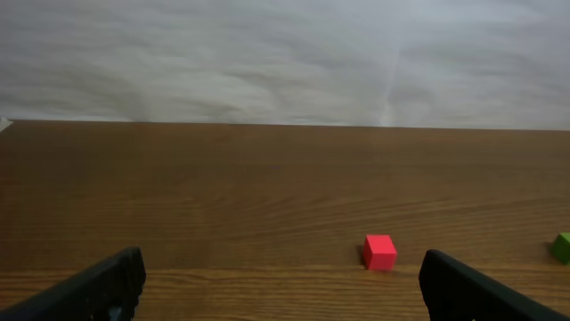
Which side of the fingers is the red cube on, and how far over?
Estimate: 3.7 inches to the right.
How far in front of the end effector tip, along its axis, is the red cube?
Roughly 6.3 inches ahead of the tips.
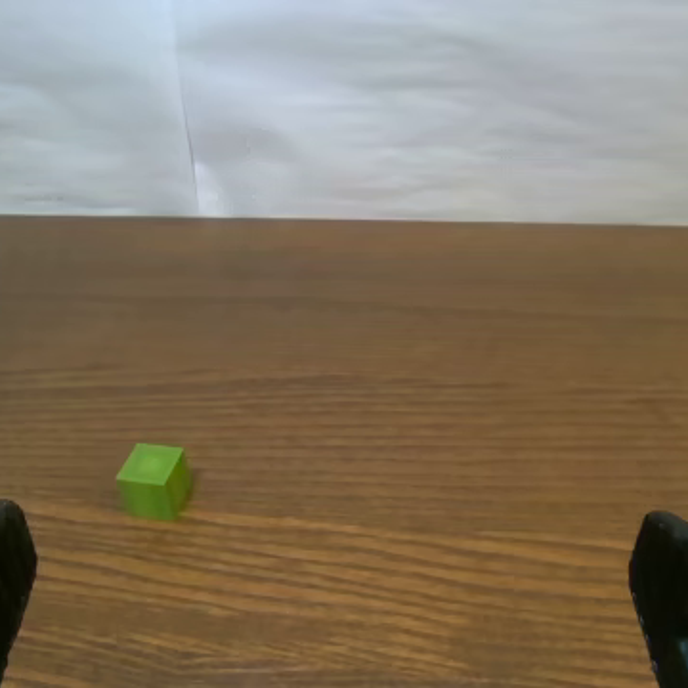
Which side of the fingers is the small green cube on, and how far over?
Estimate: 3.6 inches to the left.
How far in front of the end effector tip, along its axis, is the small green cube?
Roughly 6.8 inches ahead of the tips.
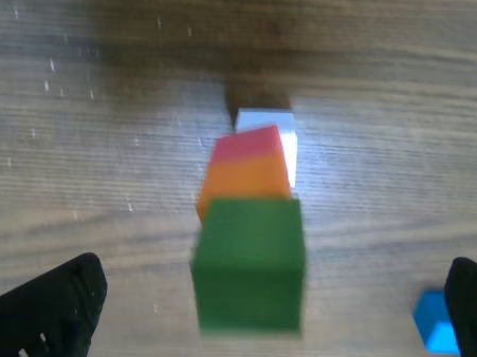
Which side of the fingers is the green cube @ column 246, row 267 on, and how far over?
Estimate: 0.2 inches to the left.
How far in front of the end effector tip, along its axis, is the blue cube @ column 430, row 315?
Roughly 2.9 inches ahead of the tips.
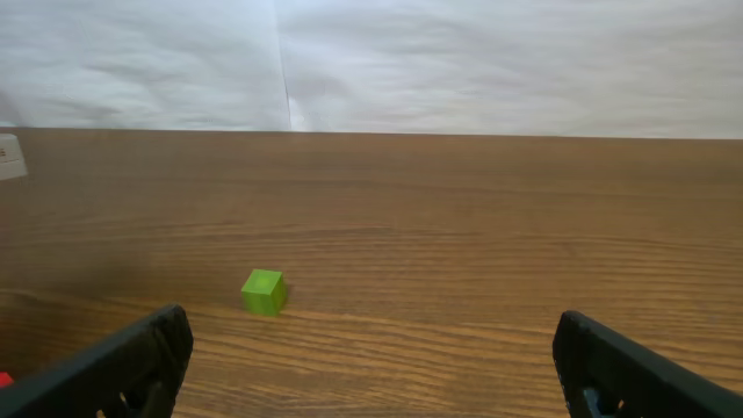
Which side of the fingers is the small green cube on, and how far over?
Estimate: 3.6 inches to the left.
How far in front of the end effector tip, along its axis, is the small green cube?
Roughly 6.8 inches ahead of the tips.
